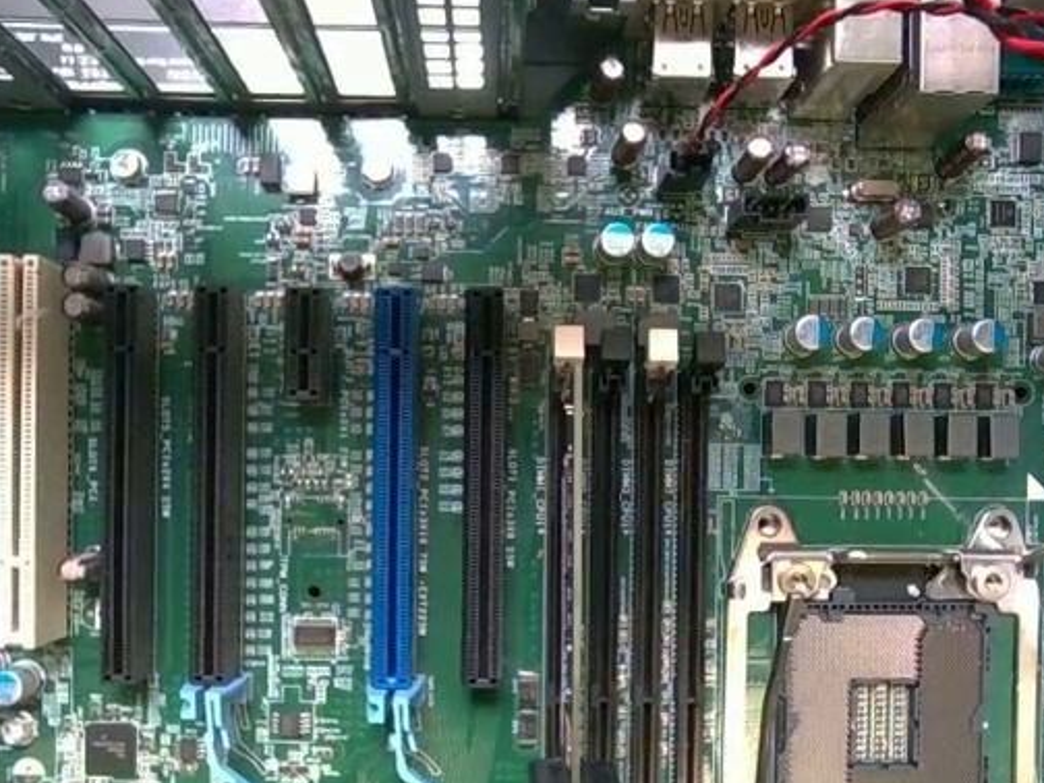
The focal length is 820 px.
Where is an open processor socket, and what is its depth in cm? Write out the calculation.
Position in the image: (877, 721)
Edges: (723, 708), (1037, 710)
Span in the image = sqrt((1037 - 723)^2 + (710 - 708)^2) = 314 px
Actual span: about 7.8 cm
Distance from the camera = focal length * actual span / span in the image = 820 * 7.8 / 314 = 20.4 cm
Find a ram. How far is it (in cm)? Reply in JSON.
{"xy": [568, 574], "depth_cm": 19.3}
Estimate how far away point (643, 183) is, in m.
0.194
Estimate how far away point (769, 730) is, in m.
0.193
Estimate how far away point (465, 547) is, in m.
0.192
